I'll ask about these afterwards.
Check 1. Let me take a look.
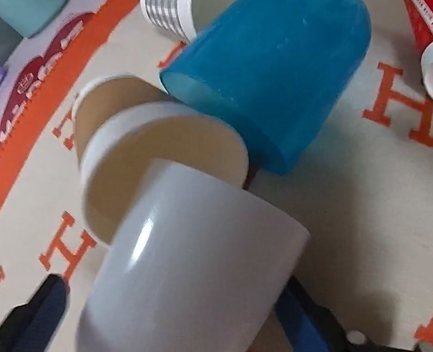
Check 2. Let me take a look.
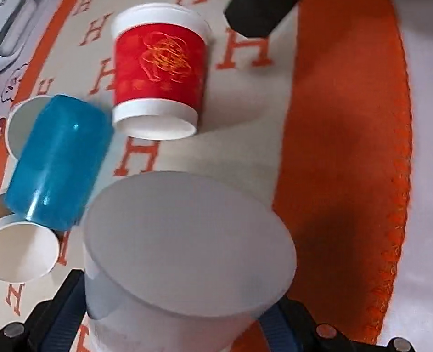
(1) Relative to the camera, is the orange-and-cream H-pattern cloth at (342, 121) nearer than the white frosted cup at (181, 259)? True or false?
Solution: false
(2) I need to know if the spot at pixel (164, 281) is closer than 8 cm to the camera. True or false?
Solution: true
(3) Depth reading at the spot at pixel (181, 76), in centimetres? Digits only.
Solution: 15.8
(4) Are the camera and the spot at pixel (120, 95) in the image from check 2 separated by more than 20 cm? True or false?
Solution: false
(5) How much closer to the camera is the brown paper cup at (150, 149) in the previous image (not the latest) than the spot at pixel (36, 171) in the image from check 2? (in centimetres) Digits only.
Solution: 9.4
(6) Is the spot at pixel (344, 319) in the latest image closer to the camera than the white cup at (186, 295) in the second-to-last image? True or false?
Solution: false
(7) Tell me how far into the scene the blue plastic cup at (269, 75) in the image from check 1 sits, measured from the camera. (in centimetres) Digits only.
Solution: 9.8
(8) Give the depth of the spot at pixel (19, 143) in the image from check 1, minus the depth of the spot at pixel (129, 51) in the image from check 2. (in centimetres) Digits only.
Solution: 9.2
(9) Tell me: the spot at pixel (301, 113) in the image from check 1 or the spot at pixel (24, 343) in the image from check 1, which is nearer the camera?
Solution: spot at pixel (24, 343) in the image from check 1
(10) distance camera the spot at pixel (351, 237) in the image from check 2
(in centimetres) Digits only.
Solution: 13.1
